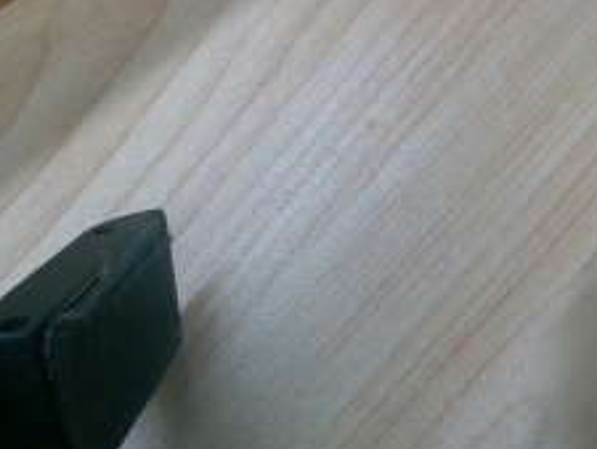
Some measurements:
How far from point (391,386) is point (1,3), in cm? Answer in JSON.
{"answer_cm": 12.3}
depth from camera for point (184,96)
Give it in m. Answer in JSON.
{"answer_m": 0.127}
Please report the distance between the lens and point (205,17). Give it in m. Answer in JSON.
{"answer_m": 0.137}
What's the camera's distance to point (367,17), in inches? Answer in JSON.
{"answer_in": 5.2}
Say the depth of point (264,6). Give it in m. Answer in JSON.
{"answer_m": 0.137}
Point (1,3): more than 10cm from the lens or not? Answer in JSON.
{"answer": true}
